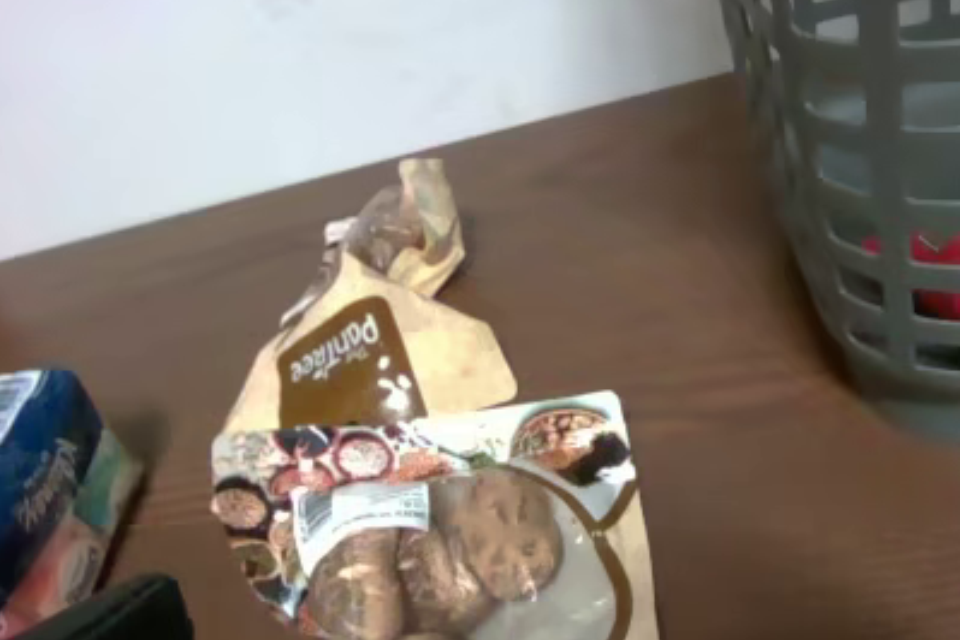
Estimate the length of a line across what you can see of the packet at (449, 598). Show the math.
Real span: about 12.8 cm
Opposite edges: (275, 615), (652, 580)
Span in the image = sqrt((652 - 275)^2 + (615 - 580)^2) = 379 px
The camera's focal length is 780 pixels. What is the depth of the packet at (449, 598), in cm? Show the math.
Depth = focal length * real span / span in the image = 780 * 12.8 / 379 = 26.3 cm
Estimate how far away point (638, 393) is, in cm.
35.3
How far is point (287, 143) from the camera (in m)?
0.626
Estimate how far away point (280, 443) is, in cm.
28.6
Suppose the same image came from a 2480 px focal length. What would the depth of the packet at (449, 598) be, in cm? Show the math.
Depth = focal length * real span / span in the image = 2480 * 12.8 / 379 = 83.8 cm
